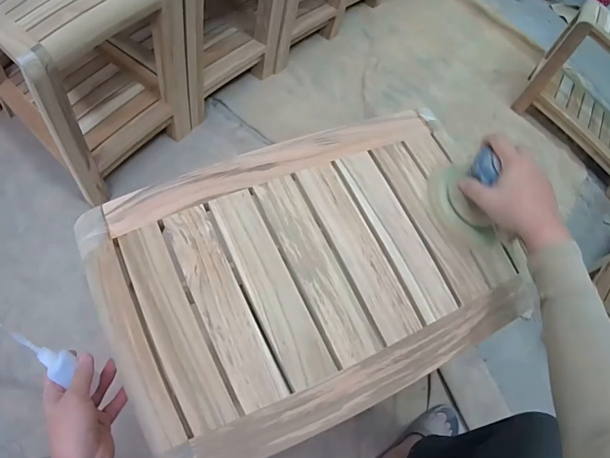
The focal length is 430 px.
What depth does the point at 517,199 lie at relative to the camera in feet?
1.254

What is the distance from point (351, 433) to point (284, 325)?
49.8 cm

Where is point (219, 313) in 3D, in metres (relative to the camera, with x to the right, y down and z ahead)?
(-0.082, 0.080, 0.395)

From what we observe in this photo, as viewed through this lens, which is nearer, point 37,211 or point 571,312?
point 571,312

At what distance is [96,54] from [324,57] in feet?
2.170

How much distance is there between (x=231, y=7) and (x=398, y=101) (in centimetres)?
55.4

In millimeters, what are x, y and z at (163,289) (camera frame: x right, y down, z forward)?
(-137, 57, 395)

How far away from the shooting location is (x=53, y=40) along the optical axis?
1.740ft

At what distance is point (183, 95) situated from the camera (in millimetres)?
881

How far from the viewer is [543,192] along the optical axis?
38.4 cm

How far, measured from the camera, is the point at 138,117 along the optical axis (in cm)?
86.3

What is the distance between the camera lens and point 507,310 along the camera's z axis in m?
0.451

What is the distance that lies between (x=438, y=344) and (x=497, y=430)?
0.161m

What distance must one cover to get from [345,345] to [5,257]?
2.752 ft

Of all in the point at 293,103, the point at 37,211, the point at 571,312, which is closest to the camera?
the point at 571,312

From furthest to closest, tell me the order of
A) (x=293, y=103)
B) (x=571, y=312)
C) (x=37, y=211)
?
1. (x=293, y=103)
2. (x=37, y=211)
3. (x=571, y=312)

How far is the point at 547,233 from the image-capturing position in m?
0.350

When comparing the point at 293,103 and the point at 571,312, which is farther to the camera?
the point at 293,103

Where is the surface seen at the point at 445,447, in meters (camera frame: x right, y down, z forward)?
(0.203, 0.306, 0.528)

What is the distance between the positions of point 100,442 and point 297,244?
27.4cm

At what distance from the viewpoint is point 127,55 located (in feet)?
3.045

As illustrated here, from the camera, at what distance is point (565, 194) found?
1189mm
